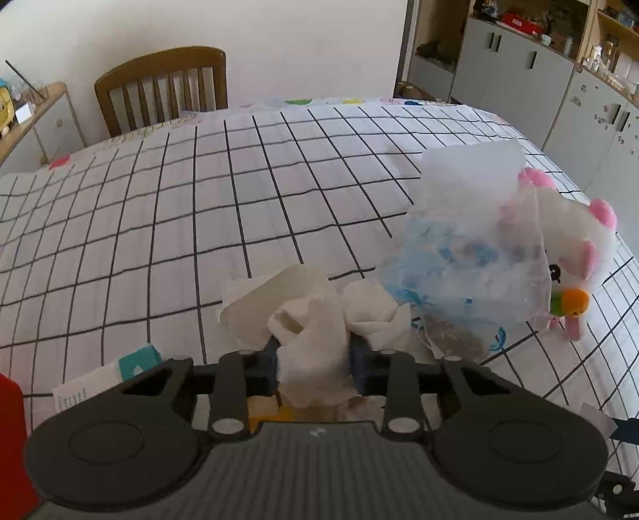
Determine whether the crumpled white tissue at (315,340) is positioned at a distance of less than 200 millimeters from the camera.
yes
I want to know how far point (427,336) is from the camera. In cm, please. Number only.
18.0
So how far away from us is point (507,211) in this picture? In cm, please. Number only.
19.4
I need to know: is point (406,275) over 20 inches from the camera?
no
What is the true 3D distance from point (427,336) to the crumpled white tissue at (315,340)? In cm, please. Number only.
9.4
